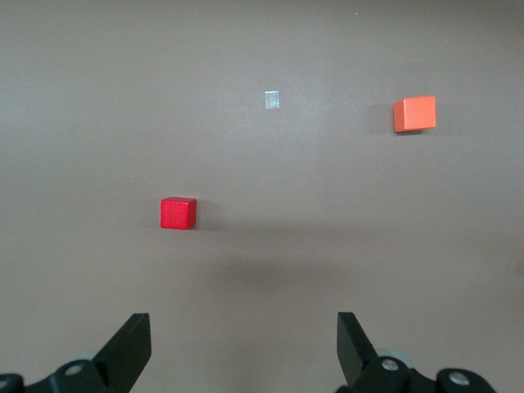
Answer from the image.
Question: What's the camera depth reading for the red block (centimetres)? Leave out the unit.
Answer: 53

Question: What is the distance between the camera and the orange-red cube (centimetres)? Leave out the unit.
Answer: 50

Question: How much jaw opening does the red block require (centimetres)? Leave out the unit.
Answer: 6

